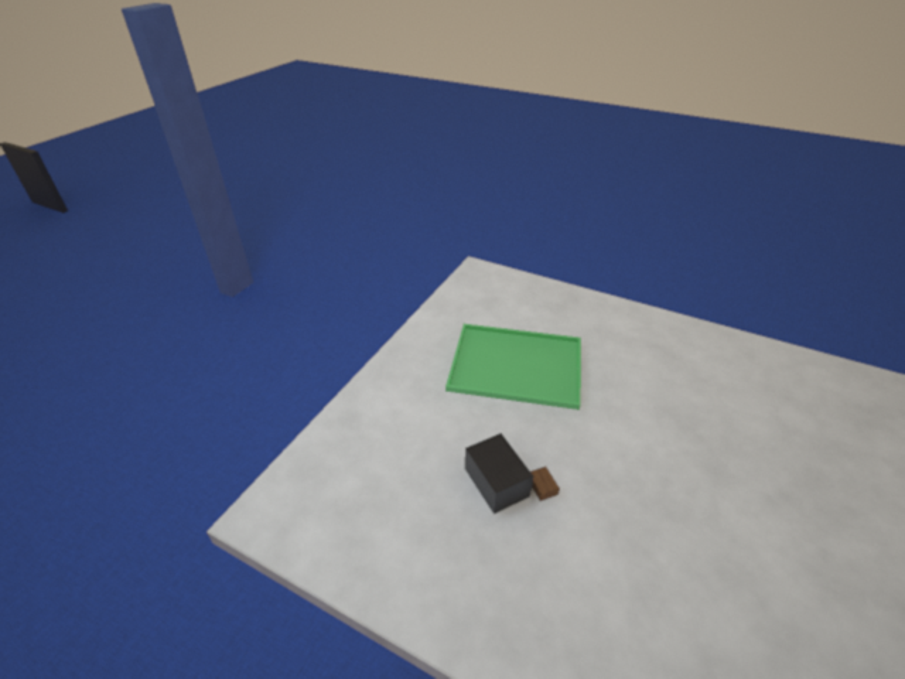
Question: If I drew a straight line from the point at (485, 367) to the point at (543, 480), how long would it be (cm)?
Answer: About 23cm

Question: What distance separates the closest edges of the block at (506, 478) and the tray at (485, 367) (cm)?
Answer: About 10cm

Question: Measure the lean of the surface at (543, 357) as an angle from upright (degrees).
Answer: About 90 deg

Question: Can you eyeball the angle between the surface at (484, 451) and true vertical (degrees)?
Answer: About 90 deg

